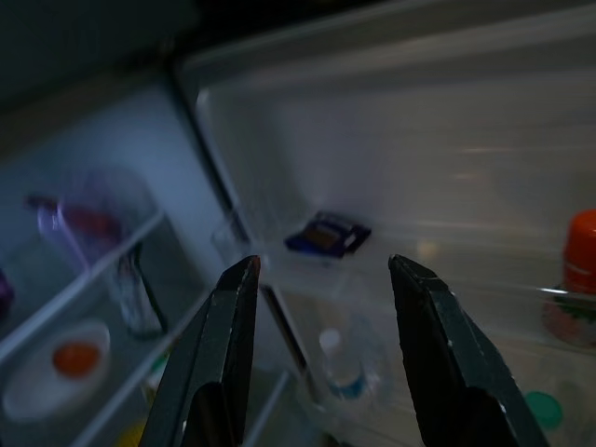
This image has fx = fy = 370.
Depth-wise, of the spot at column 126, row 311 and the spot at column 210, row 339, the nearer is the spot at column 210, row 339.
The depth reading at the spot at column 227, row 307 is 81 mm.
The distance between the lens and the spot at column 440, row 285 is 87 mm.
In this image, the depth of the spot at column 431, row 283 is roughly 88 mm.
